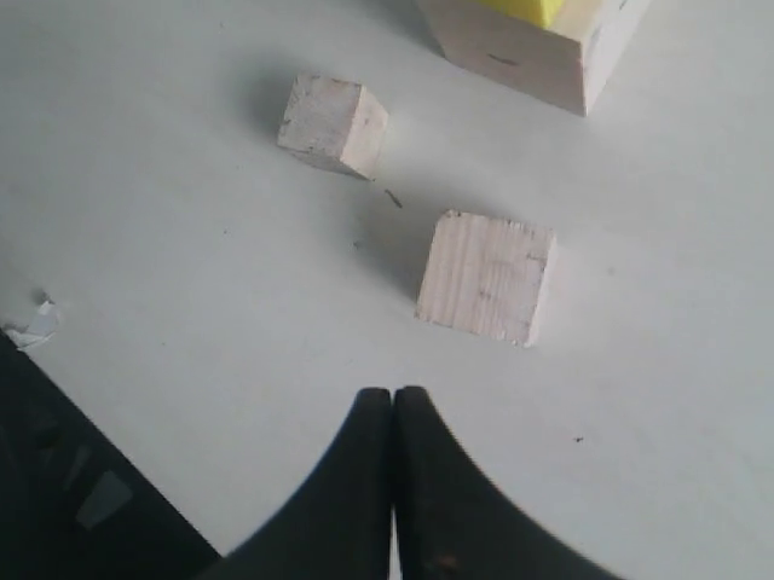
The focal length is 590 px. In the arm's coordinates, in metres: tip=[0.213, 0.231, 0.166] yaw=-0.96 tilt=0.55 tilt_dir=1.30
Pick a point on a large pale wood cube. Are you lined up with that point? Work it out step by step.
Large pale wood cube: at (562, 63)
Going straight down, the gripper lands at: (517, 356)
Offset right in the image ≈ 0.024 m
Offset up in the image ≈ 0.126 m
Image right, in the arm's axes = (cos(yaw), sin(yaw)) = (cos(-0.96), sin(-0.96)) = (0.574, -0.819)
Image up, in the arm's axes = (-sin(yaw), cos(yaw)) = (0.819, 0.574)
Move = offset right × image right + offset up × image up = 0.024 × (0.574, -0.819) + 0.126 × (0.819, 0.574) = (0.117, 0.053) m
Goal = tip + move = (0.213, 0.231) + (0.117, 0.053) = (0.330, 0.284) m
Length of the move = √(0.117² + 0.053²) = 0.128 m
Lined up (within 0.02 m)? 0.128 ≥ 0.02, so no
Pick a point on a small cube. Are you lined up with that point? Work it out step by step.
Small cube: at (334, 126)
Going straight down, the gripper lands at: (517, 356)
Offset right in the image ≈ -0.087 m
Offset up in the image ≈ 0.115 m
Image right, in the arm's axes = (cos(yaw), sin(yaw)) = (cos(-0.96), sin(-0.96)) = (0.574, -0.819)
Image up, in the arm's axes = (-sin(yaw), cos(yaw)) = (0.819, 0.574)
Move = offset right × image right + offset up × image up = -0.087 × (0.574, -0.819) + 0.115 × (0.819, 0.574) = (0.044, 0.137) m
Goal = tip + move = (0.213, 0.231) + (0.044, 0.137) = (0.257, 0.368) m
Length of the move = √(0.044² + 0.137²) = 0.144 m
Lined up (within 0.02 m)? 0.144 ≥ 0.02, so no
